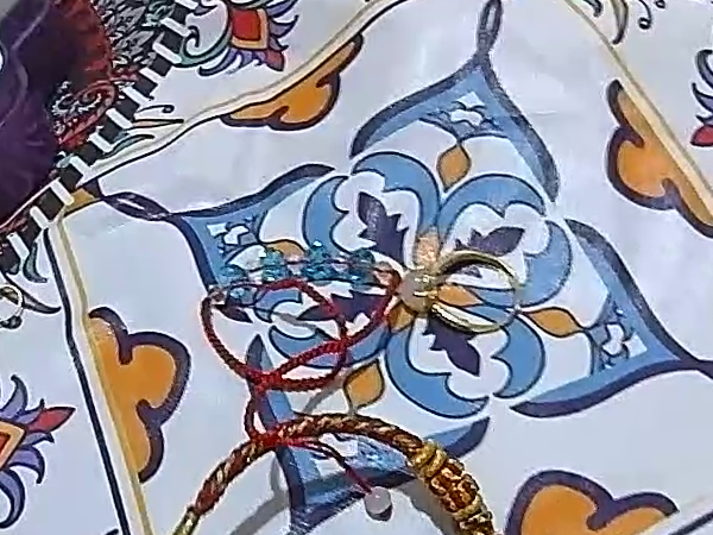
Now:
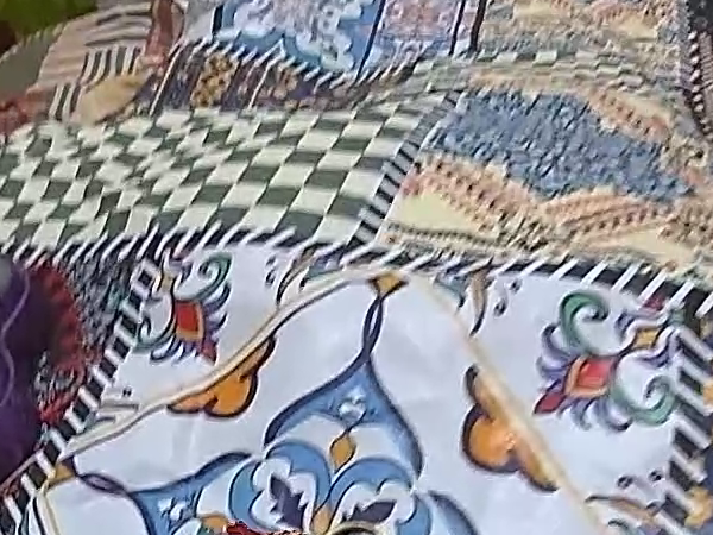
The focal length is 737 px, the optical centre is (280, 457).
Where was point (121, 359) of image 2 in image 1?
[162, 76]
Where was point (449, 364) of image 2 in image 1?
[586, 75]
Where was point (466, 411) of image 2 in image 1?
[610, 130]
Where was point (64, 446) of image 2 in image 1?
[87, 169]
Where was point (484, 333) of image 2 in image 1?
[626, 46]
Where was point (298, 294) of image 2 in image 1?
out of view
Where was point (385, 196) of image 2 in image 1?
out of view
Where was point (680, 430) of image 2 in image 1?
out of view
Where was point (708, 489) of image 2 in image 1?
out of view
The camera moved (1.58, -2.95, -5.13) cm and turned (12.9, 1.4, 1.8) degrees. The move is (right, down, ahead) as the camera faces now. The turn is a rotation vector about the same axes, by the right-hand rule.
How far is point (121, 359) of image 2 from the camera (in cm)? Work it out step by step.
Match in image 1: (162, 76)
Lens distortion: too large to triangulate
Depth by eye ≈ 26.9 cm
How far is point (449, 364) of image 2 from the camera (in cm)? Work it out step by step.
Match in image 1: (586, 75)
Lens distortion: too large to triangulate
Depth by eye ≈ 21.6 cm
